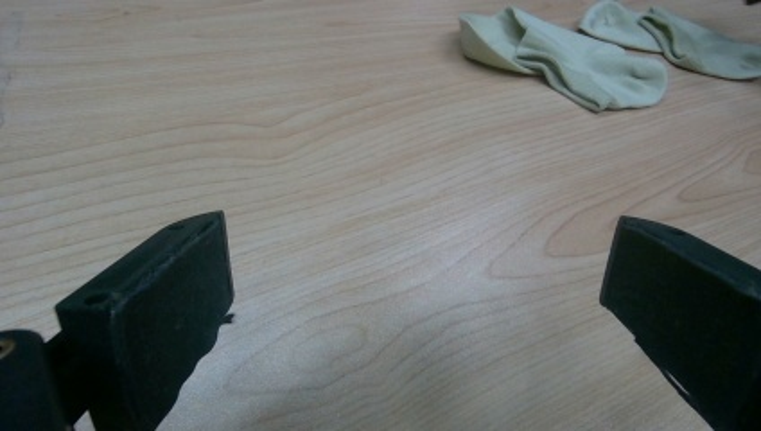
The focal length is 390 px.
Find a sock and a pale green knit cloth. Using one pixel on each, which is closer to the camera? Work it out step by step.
Sock: at (609, 79), depth: about 25.8 cm
Pale green knit cloth: at (695, 49), depth: about 29.4 cm
Compare the depths: 25.8 < 29.4
Answer: sock
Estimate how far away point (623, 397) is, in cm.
12.3
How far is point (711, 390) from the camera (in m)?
0.067
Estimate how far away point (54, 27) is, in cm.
24.9
